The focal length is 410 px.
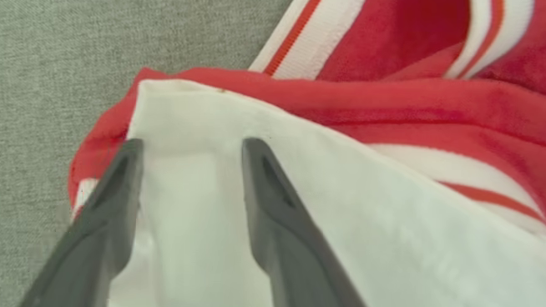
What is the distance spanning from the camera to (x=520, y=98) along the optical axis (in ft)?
0.391

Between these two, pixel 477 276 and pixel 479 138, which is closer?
pixel 477 276

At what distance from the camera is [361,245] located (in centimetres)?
10.4

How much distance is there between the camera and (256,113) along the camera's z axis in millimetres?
102

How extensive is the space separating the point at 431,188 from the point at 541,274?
0.092 feet

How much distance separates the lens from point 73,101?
0.131 m

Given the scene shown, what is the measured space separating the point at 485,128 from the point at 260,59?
0.065 m

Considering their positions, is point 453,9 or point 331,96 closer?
point 331,96

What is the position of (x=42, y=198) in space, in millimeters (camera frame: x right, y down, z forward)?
(-80, 16, 132)

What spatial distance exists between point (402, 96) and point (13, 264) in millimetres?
137

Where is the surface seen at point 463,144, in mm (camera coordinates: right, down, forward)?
(48, -3, 117)

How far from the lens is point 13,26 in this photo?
0.422 ft

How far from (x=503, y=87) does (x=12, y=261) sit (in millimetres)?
161

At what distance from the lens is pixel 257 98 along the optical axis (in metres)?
0.109

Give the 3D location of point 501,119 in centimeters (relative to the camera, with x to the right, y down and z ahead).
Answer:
(5.9, -0.9, 12.0)

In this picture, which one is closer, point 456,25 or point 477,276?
point 477,276

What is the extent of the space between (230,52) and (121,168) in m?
0.065

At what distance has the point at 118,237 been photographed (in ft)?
0.250

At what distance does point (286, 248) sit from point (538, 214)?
76 mm

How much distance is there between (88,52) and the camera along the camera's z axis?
0.430 feet

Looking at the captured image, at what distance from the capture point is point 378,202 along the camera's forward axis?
98 millimetres
